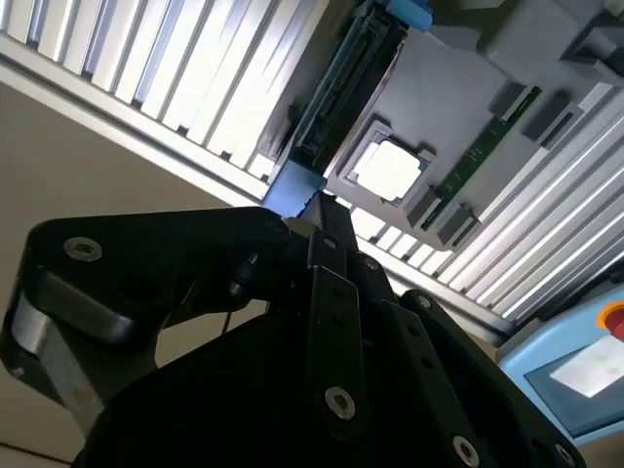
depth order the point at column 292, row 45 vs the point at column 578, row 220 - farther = The point at column 578, row 220
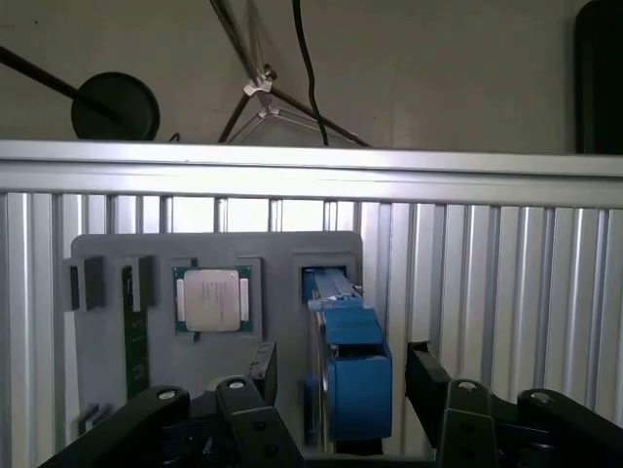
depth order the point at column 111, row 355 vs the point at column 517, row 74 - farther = The point at column 517, row 74
